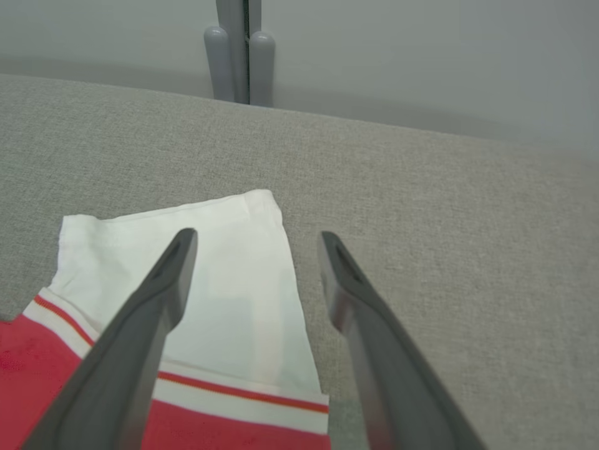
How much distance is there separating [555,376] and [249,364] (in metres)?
0.166

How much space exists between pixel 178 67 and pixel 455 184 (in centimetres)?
48.1

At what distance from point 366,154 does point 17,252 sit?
23.5 centimetres

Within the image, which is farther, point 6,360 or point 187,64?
point 187,64

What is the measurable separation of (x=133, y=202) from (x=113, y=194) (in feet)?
0.051

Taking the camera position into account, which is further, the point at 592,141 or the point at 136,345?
the point at 592,141

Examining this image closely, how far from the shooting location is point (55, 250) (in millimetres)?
162

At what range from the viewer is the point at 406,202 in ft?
0.689

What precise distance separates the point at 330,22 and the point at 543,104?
1.118 feet

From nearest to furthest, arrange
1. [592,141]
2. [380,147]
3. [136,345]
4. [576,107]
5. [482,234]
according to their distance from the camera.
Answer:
[136,345] < [482,234] < [380,147] < [576,107] < [592,141]

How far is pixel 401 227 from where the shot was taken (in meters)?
0.200

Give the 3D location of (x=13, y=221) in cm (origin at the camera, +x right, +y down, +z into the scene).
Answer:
(-17.7, -0.2, 16.5)

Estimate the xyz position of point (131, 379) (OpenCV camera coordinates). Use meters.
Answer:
(-0.034, 0.032, 0.058)

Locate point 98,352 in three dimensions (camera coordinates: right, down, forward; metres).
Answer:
(-0.043, 0.027, 0.060)

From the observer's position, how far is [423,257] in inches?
7.62

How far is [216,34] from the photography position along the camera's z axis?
1.410 ft

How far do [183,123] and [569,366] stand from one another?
286mm

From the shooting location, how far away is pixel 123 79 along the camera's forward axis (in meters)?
0.526

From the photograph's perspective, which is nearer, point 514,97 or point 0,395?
point 0,395

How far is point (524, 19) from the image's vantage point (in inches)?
15.02

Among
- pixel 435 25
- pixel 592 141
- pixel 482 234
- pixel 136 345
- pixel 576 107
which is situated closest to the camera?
pixel 136 345

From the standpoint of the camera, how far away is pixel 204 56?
473 mm

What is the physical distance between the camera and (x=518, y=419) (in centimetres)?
16.6
